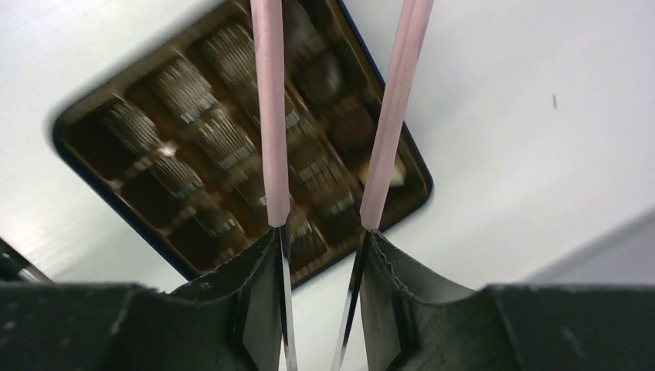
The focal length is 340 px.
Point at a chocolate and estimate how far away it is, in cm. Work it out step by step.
Location: (353, 129)
Edges: (334, 142), (372, 123)
Span in pixels = √((372 - 334)² + (142 - 123)²) = 42 px
Real span ≈ 3.1 cm
Distance from the camera = focal length · real span / span in pixels = 340 · 3.1 / 42 = 25.1 cm
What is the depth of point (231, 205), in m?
0.232
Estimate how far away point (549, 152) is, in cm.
31.4
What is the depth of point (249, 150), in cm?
25.0
